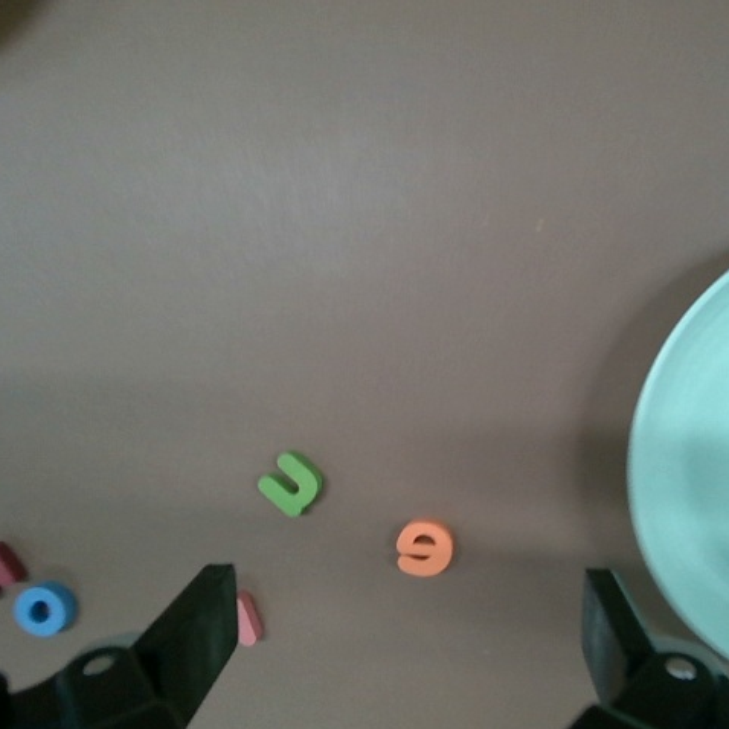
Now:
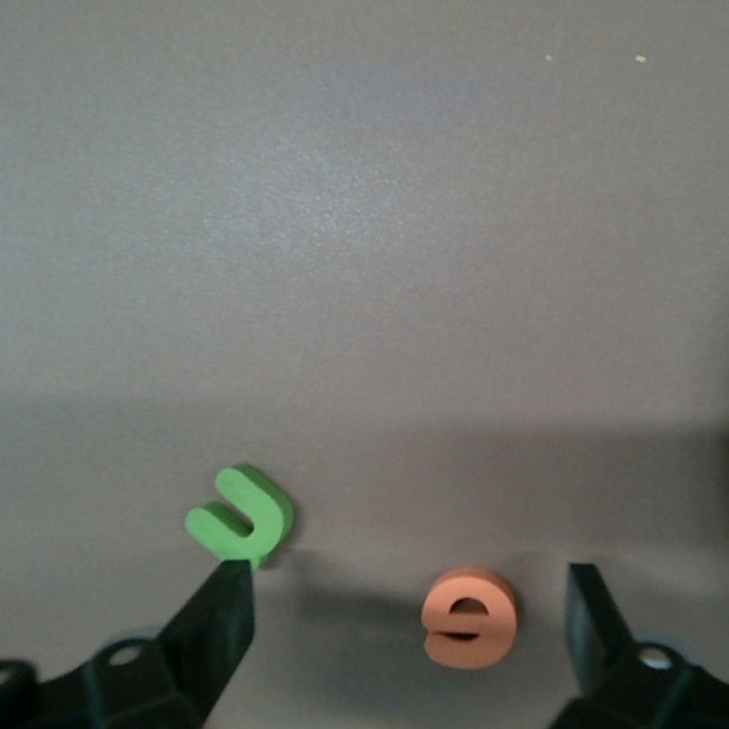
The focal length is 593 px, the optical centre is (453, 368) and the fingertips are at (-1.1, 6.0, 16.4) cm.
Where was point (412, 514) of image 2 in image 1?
[394, 484]
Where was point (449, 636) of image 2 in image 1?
[412, 557]
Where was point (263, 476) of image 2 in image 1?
[305, 459]
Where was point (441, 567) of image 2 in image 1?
[409, 516]
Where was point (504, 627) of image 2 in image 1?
[444, 553]
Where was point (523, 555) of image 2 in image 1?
[457, 512]
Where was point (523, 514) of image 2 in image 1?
[458, 487]
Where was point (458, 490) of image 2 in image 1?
[421, 471]
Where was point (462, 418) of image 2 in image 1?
[425, 426]
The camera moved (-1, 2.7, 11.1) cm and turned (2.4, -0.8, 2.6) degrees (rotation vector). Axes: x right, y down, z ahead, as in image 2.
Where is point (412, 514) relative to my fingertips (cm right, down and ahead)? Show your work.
Match in image 1: (394, 484)
Lens distortion: small
With the camera's turn undone = (394, 484) rotated by (-2.4, 0.8, -2.6) degrees = (408, 512)
Disparity in x = 408 - 412 = -4 px, too small to triangulate
Depth by eye: about 16.4 cm
Right of the camera = (x - centre x) * depth / focal length = (412 - 453) * 16.4 / 593 = -1.1 cm
Down from the camera = (y - centre y) * depth / focal length = (514 - 368) * 16.4 / 593 = 4.0 cm
From the fingertips = (right, down, depth) - fingertips = (-1.1, 4.0, 16.4) - (-1.1, 6.0, 16.4) = (0.0, -2.0, 0.0) cm
Would closing now pinch that exact spot? no
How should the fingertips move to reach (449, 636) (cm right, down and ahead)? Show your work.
Match in image 1: (412, 557)
Lens distortion: small
With the camera's turn undone = (412, 557) rotated by (-2.4, 0.8, -2.6) degrees = (429, 586)
Disparity in y = 586 - 636 = -50 px
Pixels from centre = 586 - 368 = 218 px
Depth = (focal length * move down - pixels from centre * move ahead) / disparity = (593 * 2.7 - 218 * 11.1) / (-50) = (1601.1 - 2419.8) / (-50) = -818.7 / (-50) = 16.4 cm
Right of the camera = (x - centre x) * depth / focal length = (449 - 453) * 16.4 / 593 = -0.1 cm
Down from the camera = (y - centre y) * depth / focal length = (636 - 368) * 16.4 / 593 = 7.4 cm
From the fingertips = (right, down, depth) - fingertips = (-0.1, 7.4, 16.4) - (-1.1, 6.0, 16.4) = (1.0, 1.4, 0.0) cm
Would closing now pinch that exact spot? maybe
